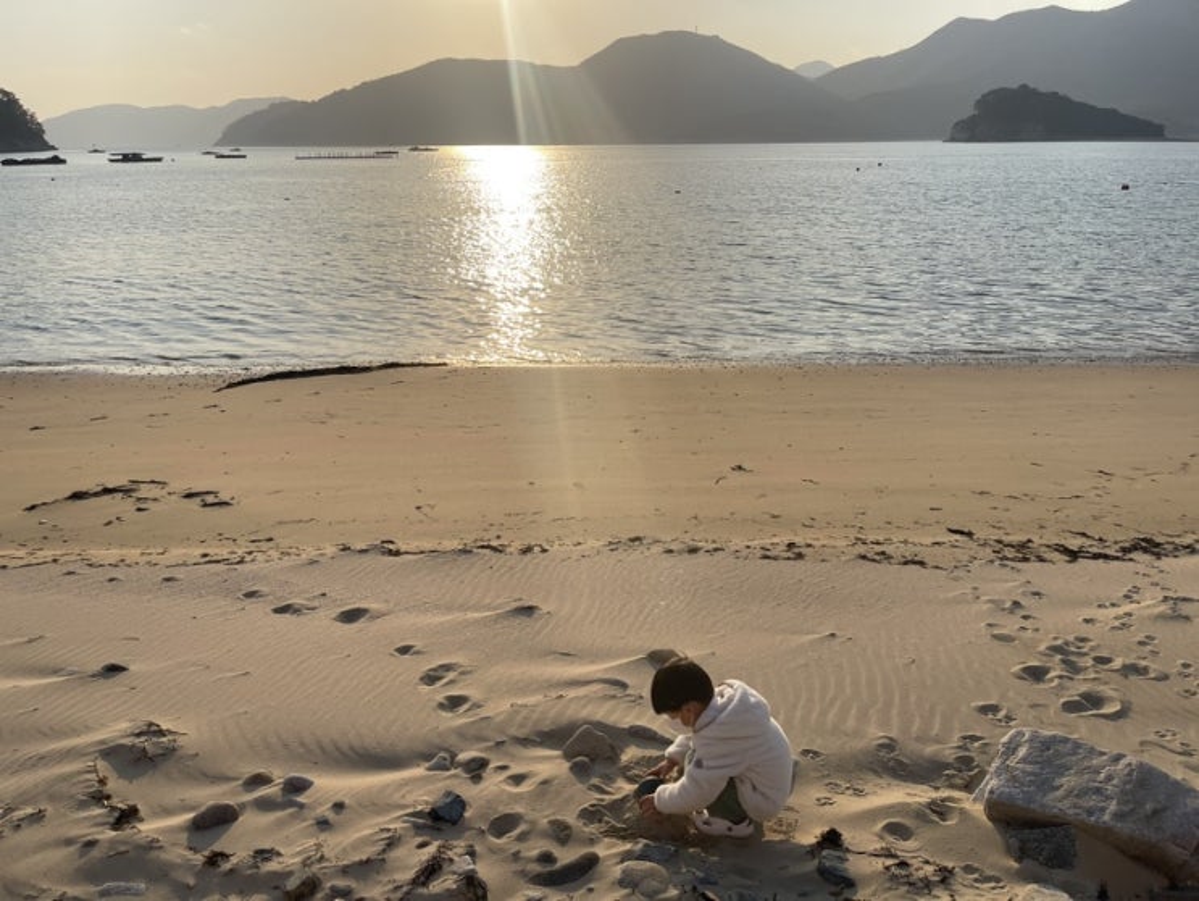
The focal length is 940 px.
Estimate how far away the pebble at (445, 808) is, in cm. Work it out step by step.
Edges: (428, 810), (466, 810)
Physical size ≈ 16.7 cm
Size in pixels = 466 - 428 = 38 px
Depth = focal length * physical size / size in pixels = 940 * 16.7 / 38 = 413.1 cm
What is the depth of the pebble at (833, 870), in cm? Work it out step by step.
Edges: (817, 871), (851, 872)
Physical size ≈ 13.7 cm
Size in pixels = sqrt((851 - 817)^2 + (872 - 871)^2) = 34 px
Depth = focal length * physical size / size in pixels = 940 * 13.7 / 34 = 378.8 cm
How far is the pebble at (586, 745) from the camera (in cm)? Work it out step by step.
Edges: (561, 751), (617, 751)
Physical size ≈ 27.1 cm
Size in pixels = 617 - 561 = 56 px
Depth = focal length * physical size / size in pixels = 940 * 27.1 / 56 = 454.9 cm
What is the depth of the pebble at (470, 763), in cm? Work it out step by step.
Edges: (454, 765), (490, 761)
Physical size ≈ 17.3 cm
Size in pixels = sqrt((490 - 454)^2 + (765 - 761)^2) = 36 px
Depth = focal length * physical size / size in pixels = 940 * 17.3 / 36 = 451.7 cm
